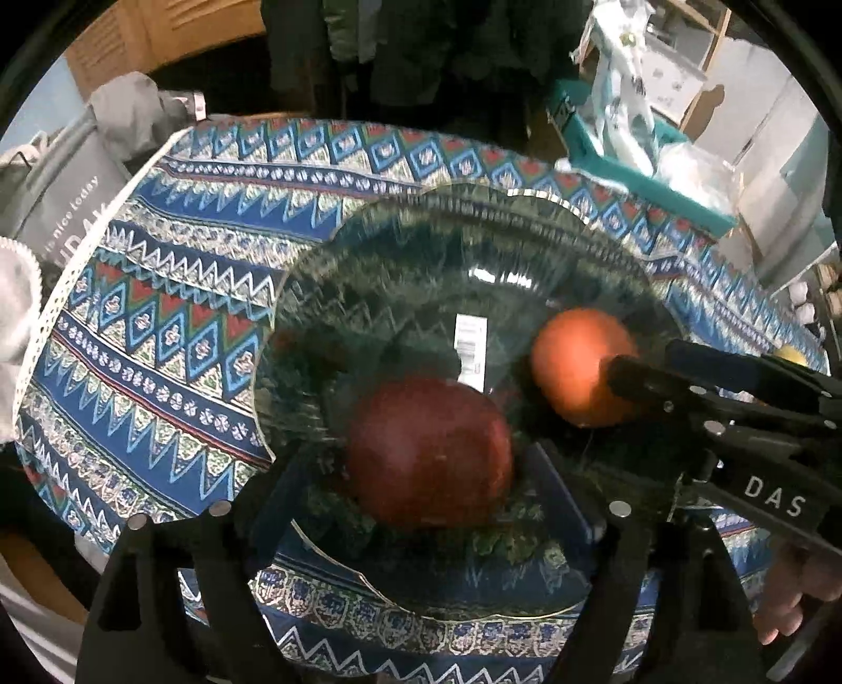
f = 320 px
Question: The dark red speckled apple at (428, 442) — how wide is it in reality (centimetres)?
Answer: 6.3 centimetres.

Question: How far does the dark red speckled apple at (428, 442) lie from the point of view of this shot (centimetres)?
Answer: 11.3 centimetres.

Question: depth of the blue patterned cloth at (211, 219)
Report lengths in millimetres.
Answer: 218 millimetres.

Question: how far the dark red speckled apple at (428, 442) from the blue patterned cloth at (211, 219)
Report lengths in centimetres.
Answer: 25.7 centimetres.

